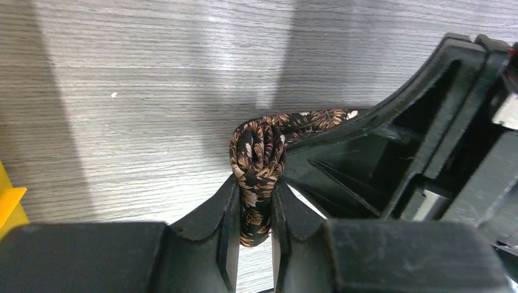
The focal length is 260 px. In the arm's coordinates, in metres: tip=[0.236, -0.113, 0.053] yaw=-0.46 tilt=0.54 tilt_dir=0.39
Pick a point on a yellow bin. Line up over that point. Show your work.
Yellow bin: at (11, 218)
Where the gripper would land: (233, 148)
Gap right in the image ≈ -0.124 m
Gap up in the image ≈ -0.009 m
Image right, in the arm's axes = (cos(yaw), sin(yaw)) = (cos(-0.46), sin(-0.46)) = (0.896, -0.444)
Image up, in the arm's axes = (-sin(yaw), cos(yaw)) = (0.444, 0.896)
Move = gap right × image right + gap up × image up = -0.124 × (0.896, -0.444) + (-0.009) × (0.444, 0.896) = (-0.115, 0.047) m
Goal = tip + move = (0.236, -0.113) + (-0.115, 0.047) = (0.121, -0.066) m
Length of the move = √((-0.115)² + 0.047²) = 0.124 m
Already lined up (within 0.02 m)? 0.124 ≥ 0.02, so no
